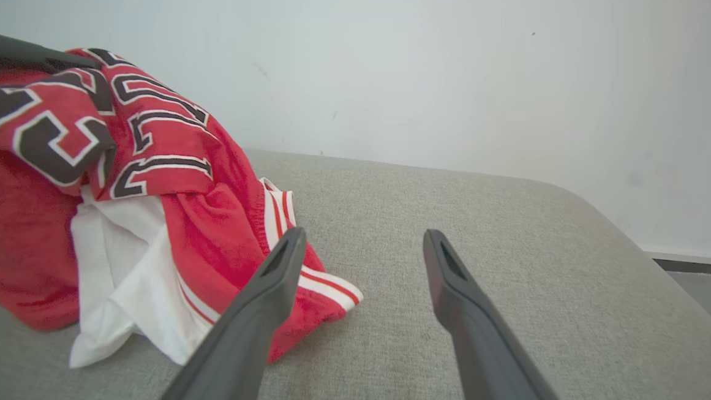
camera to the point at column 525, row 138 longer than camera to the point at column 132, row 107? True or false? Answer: true
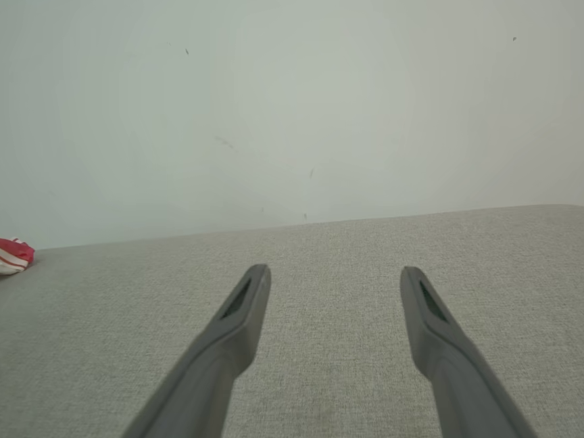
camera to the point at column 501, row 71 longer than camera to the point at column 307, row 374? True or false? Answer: true
